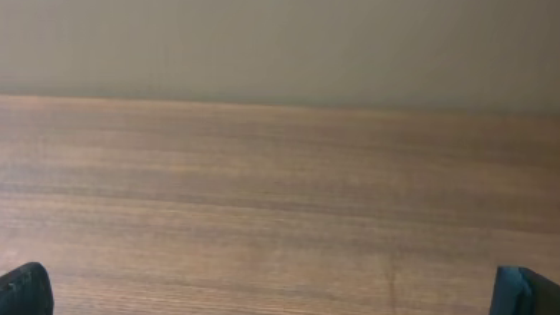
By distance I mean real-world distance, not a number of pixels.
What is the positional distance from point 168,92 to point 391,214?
37.5 centimetres

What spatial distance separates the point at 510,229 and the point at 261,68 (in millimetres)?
365

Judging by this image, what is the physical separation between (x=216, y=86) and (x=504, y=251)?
0.416 m

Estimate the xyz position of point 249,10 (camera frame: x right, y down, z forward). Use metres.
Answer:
(-0.039, -0.190, 0.587)

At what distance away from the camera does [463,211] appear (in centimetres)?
43.3

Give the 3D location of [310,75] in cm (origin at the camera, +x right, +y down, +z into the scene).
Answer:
(4.1, -11.3, 62.8)

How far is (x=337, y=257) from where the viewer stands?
0.378 m

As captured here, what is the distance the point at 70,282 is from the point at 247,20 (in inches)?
15.02

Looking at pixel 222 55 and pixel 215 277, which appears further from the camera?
pixel 222 55

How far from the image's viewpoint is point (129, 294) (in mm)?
342

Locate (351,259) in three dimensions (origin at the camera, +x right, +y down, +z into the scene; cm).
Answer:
(5.7, 8.0, 37.7)

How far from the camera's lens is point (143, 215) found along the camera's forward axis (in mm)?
422

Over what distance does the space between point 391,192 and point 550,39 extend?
32.5cm

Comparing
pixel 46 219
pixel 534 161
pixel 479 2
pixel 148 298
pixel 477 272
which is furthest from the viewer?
pixel 479 2

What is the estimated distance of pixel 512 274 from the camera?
0.094 m

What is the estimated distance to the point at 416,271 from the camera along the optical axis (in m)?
0.365

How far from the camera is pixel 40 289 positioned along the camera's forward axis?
93 millimetres

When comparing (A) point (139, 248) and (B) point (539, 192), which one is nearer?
(A) point (139, 248)

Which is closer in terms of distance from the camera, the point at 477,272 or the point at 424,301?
the point at 424,301

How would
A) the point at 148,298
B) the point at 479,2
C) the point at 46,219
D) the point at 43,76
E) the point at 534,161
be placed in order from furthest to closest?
the point at 43,76
the point at 479,2
the point at 534,161
the point at 46,219
the point at 148,298

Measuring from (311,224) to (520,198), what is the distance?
207 mm

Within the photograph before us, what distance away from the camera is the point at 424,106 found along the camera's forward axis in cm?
63.8

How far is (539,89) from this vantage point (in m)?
0.616
